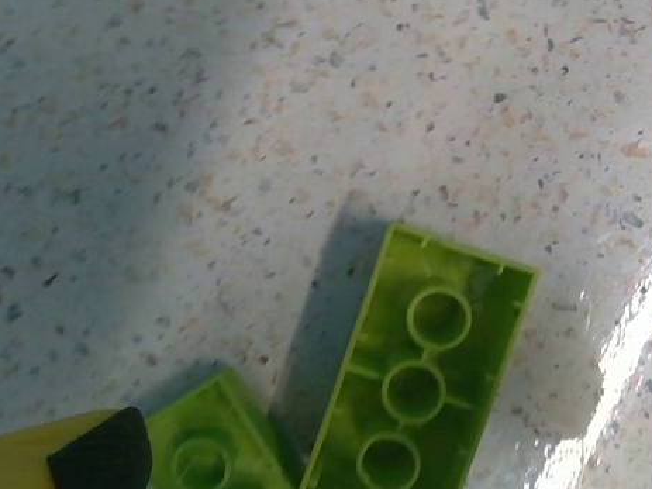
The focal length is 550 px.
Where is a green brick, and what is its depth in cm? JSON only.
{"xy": [437, 326], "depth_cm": 11.7}
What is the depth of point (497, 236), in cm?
13.2
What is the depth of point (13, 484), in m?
0.066
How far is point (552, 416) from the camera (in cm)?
13.4
